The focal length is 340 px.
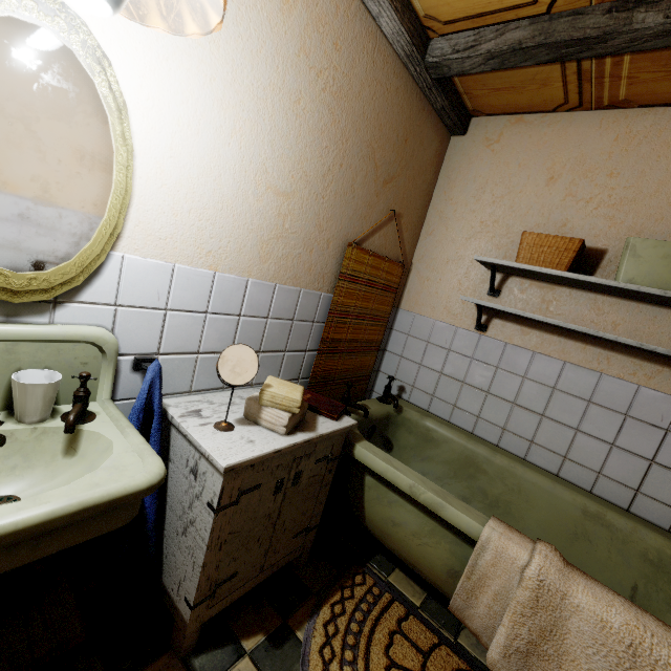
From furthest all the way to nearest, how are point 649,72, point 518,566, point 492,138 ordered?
point 492,138 > point 649,72 > point 518,566

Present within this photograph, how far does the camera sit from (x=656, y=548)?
5.52 ft

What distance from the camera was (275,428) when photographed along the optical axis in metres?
1.40

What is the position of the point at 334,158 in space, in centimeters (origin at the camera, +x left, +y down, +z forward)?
(0, -90, 171)

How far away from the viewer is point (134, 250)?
1.16 metres

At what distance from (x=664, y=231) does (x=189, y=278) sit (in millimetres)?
2418

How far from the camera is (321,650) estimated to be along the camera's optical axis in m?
1.48

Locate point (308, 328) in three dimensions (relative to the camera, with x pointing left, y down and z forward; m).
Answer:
(0.16, -0.04, 1.99)

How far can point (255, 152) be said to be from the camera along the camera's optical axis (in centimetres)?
138

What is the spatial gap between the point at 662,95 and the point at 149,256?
103 inches

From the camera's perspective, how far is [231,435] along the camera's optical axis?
1294mm

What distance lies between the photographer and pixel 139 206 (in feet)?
3.70

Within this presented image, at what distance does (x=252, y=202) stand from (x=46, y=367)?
95 cm

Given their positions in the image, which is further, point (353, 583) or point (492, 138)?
point (492, 138)

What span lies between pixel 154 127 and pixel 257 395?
104 cm

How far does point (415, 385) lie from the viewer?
2.64m

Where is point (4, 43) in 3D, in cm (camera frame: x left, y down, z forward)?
(77, -68, 78)

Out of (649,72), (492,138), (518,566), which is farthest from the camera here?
(492,138)

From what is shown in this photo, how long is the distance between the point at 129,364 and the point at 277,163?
103cm

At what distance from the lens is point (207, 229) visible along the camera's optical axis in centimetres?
133

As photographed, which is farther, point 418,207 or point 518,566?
point 418,207

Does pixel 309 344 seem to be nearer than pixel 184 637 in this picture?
No

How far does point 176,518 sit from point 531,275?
2257 mm
